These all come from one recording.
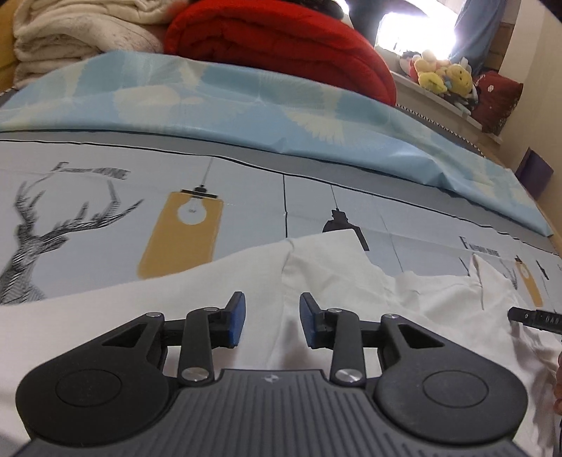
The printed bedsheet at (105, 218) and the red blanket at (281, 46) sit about 47.0 centimeters from each other.
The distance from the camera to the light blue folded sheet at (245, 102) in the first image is 44.0 centimeters.
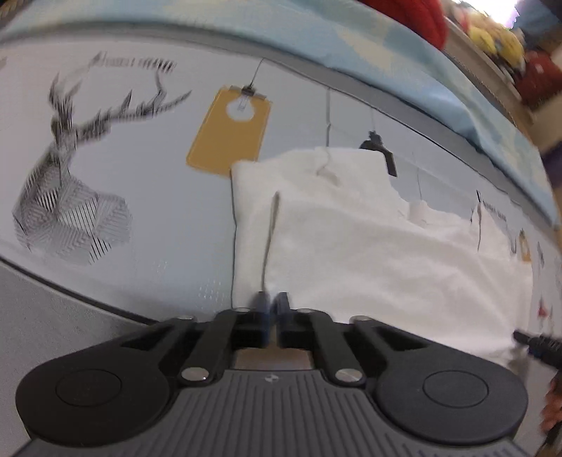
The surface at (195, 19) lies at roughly 27.1 centimeters from the camera.
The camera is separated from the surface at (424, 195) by 29.0 centimeters.
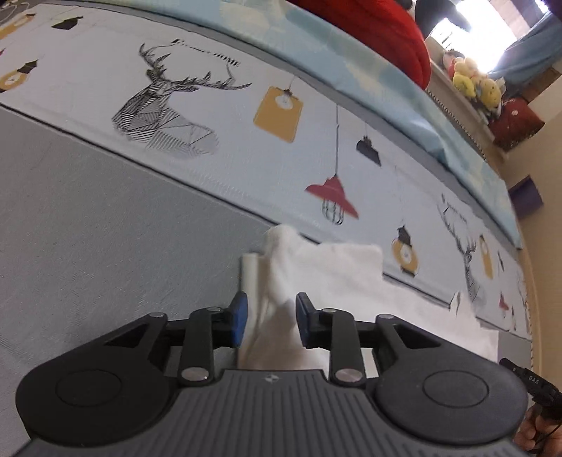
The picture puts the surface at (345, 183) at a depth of 33.7 centimeters.
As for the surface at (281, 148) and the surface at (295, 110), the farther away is the surface at (295, 110).
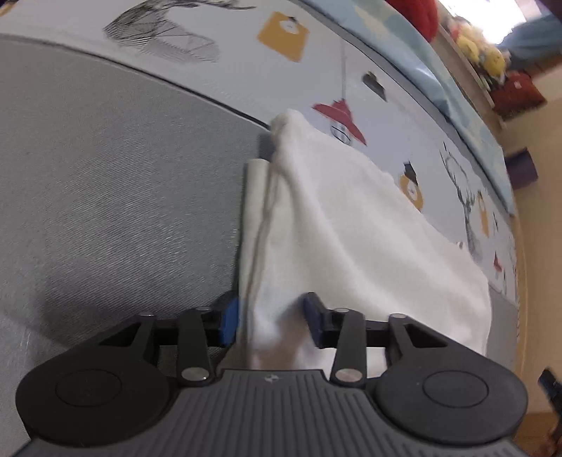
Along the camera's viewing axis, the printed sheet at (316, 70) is 26.8 centimeters out.
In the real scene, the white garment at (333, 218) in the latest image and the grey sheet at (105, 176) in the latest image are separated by 15.4 centimeters, point to point.
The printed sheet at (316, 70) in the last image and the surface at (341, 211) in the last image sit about 19.8 centimeters from each other.
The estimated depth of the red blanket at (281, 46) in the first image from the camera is 43.8 centimeters.
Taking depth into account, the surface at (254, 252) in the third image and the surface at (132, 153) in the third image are 15.0 centimeters apart.
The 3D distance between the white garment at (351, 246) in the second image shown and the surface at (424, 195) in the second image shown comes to 17.1 centimeters.
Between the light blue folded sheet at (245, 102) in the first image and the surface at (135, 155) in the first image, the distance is 23.9 centimeters.
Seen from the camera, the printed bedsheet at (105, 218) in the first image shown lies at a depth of 21.8 centimeters.
